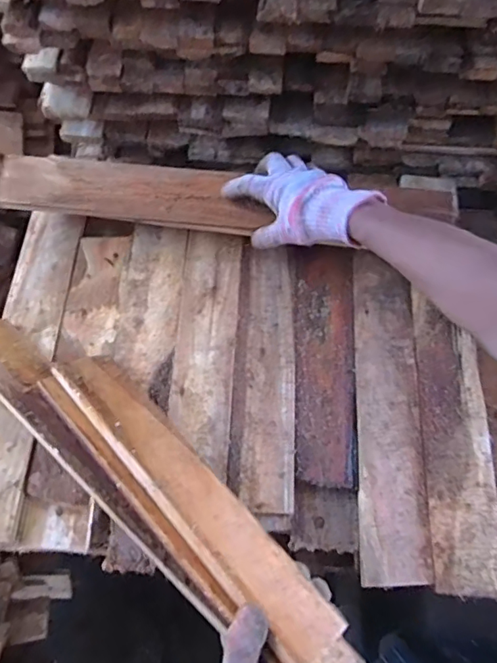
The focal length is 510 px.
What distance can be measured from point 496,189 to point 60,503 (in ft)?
2.29

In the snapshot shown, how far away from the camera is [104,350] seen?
23.55 inches

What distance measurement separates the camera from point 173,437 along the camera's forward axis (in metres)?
0.52

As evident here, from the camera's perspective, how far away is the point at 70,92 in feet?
2.24

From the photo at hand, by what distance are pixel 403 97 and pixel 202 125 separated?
10.22 inches

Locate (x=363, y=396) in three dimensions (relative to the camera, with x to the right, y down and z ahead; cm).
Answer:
(13.1, 7.4, 57.8)

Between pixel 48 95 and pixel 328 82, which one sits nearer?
pixel 328 82

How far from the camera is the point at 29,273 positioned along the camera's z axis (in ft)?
2.10

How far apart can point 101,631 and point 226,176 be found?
119.7 centimetres

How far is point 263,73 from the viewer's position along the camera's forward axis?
619 mm

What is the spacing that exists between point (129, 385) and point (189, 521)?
176 mm

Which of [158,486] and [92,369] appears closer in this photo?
[158,486]

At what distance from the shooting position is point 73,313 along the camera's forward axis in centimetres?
62.0

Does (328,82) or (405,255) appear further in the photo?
(328,82)

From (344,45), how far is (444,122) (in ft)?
0.64

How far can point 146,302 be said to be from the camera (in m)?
0.62

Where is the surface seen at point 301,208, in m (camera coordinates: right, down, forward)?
(0.056, -0.130, 0.540)

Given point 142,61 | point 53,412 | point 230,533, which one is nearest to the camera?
point 230,533

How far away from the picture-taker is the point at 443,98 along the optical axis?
2.010 ft

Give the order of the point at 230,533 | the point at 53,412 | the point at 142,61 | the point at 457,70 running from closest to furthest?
the point at 230,533 → the point at 53,412 → the point at 457,70 → the point at 142,61

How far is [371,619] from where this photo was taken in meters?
1.10

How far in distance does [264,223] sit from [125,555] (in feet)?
1.30

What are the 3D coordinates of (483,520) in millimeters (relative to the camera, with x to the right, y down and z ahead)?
(242, 195, 524)
